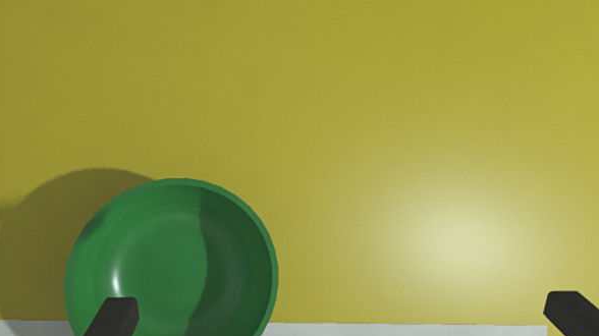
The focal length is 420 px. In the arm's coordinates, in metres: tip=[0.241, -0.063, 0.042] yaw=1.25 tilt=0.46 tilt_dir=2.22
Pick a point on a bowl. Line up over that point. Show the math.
Bowl: at (176, 273)
Going straight down, the gripper lands at: (252, 254)
Error right in the image ≈ -0.035 m
Error up in the image ≈ -0.009 m
Image right, in the arm's axes = (cos(yaw), sin(yaw)) = (cos(1.25), sin(1.25)) = (0.315, 0.949)
Image up, in the arm's axes = (-sin(yaw), cos(yaw)) = (-0.949, 0.315)
Move = error right · image right + error up · image up = -0.035 · (0.315, 0.949) + (-0.009) · (-0.949, 0.315) = (-0.002, -0.036) m
Target = tip + move = (0.241, -0.063) + (-0.002, -0.036) = (0.239, -0.099) m
Length of the move = √((-0.002)² + (-0.036)²) = 0.036 m
Lined up already (within 0.02 m)? 0.036 ≥ 0.02, so no
